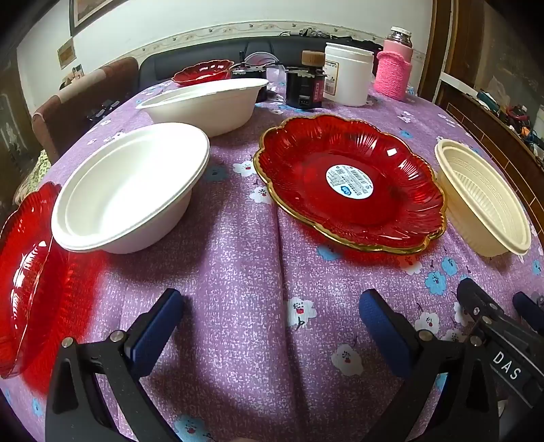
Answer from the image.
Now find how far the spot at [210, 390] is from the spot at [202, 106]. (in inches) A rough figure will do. I'd say 8 inches.
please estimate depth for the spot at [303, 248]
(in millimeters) About 134 millimeters.
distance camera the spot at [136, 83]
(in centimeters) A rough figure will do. I'd say 103 centimeters.
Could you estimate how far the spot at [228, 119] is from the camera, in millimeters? The camera is 182 millimeters from the spot at [228, 119].
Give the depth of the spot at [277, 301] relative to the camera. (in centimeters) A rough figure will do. I'd estimate 11 centimeters.
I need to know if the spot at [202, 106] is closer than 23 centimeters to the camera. Yes
